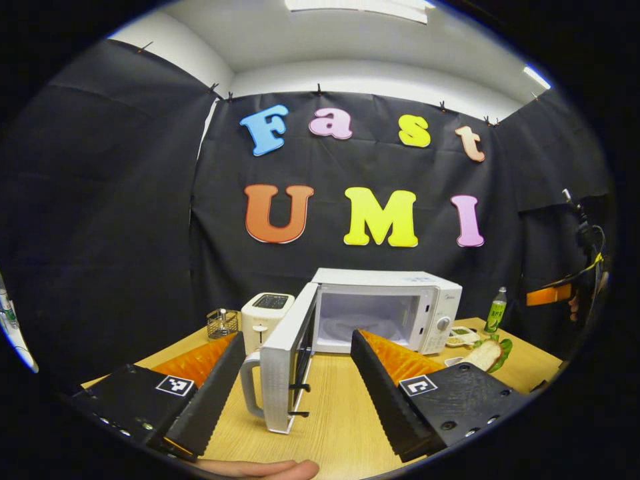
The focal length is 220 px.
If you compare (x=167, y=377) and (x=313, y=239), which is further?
(x=313, y=239)

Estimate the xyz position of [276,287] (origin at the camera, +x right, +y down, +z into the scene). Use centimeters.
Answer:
(-18.1, 22.7, 85.8)

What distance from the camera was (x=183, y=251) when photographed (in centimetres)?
79.2

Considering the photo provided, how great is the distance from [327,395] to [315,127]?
1148 mm

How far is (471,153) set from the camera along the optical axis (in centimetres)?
88.1

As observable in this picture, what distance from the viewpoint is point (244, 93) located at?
0.943m

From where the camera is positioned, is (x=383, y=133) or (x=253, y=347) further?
(x=383, y=133)

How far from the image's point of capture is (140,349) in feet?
1.667

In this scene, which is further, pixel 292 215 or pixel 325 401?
pixel 292 215

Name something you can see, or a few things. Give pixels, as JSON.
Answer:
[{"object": "microwave door", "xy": [287, 363]}]

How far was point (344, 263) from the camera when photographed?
0.875 meters

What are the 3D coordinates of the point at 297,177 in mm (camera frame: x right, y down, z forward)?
(-98, -312, 898)

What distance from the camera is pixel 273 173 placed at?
2.950 ft

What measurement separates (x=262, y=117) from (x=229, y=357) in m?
1.182

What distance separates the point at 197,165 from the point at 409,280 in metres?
1.059

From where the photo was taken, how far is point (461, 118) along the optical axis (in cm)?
91.8

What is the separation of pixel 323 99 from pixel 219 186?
2.537ft

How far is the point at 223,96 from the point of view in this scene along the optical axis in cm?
92.8
